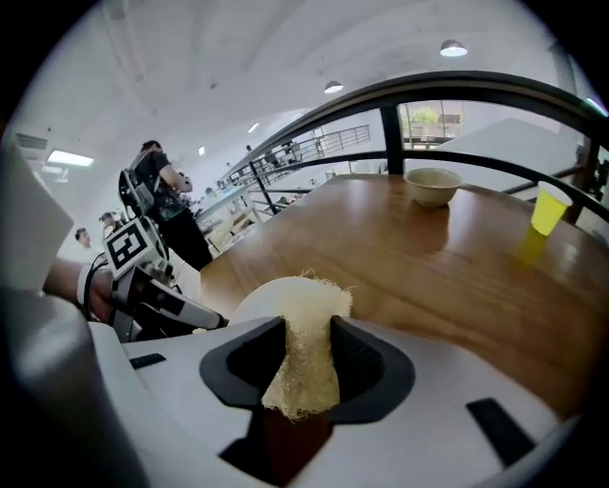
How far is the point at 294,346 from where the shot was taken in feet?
0.33

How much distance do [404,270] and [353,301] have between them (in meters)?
0.08

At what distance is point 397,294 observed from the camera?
0.462ft

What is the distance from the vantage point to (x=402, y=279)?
151mm

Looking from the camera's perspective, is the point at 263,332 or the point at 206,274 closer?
the point at 263,332

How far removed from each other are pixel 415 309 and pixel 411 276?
41 millimetres

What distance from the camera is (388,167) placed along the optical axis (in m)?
0.43

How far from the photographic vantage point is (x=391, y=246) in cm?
19.2

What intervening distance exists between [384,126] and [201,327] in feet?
2.15

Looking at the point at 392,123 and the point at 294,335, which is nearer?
the point at 294,335

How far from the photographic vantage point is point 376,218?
0.820 feet

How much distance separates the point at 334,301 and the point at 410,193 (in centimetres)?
30.9

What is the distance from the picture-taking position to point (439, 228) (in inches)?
7.03

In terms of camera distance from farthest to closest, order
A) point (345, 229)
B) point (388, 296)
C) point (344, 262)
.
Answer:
point (345, 229) > point (344, 262) > point (388, 296)

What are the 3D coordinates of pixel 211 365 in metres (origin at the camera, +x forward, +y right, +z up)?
(0.041, -0.038, -0.048)

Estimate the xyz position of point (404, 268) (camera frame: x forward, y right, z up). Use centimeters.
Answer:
(16.0, 12.5, -2.9)

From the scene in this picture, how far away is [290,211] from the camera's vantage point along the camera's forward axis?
1.336ft

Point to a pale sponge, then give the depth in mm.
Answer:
(311, 295), 107 mm
